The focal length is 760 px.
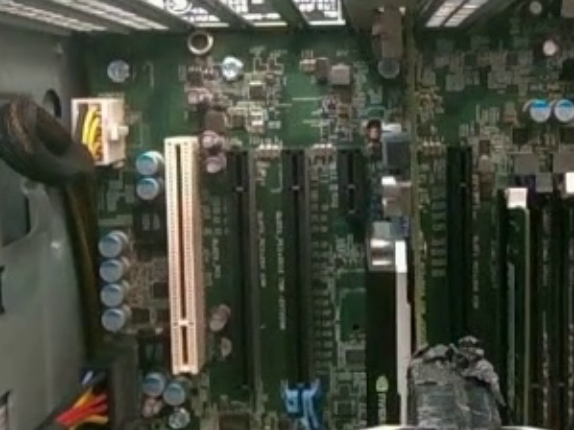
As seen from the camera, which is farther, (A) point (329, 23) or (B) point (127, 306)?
(B) point (127, 306)

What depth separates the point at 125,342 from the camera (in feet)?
0.986

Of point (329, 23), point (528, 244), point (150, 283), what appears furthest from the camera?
point (150, 283)

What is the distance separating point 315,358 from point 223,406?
0.130ft

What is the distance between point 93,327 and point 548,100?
0.626 ft

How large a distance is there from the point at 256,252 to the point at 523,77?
0.120 m

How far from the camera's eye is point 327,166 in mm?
286

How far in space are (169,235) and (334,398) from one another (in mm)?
89

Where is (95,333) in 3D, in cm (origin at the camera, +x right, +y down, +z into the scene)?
(-7.0, 4.3, 29.9)

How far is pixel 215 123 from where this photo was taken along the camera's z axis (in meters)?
0.289

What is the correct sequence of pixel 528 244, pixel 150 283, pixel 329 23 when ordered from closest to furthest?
1. pixel 528 244
2. pixel 329 23
3. pixel 150 283

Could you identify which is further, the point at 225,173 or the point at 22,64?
the point at 225,173

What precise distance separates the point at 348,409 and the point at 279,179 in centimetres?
9.3

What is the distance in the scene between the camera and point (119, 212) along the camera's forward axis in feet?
0.971

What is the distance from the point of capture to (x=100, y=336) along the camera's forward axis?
299 mm

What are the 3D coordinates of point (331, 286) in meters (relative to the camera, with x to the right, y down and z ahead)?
(0.017, 0.027, 0.293)

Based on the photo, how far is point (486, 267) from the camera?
0.284m

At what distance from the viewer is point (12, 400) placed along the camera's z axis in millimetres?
253

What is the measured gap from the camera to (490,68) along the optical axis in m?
0.275

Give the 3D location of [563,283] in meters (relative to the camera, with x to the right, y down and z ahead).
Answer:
(0.106, 0.027, 0.280)

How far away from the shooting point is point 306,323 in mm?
294

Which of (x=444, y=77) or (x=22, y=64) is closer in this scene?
(x=22, y=64)

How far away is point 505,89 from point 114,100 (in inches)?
5.64
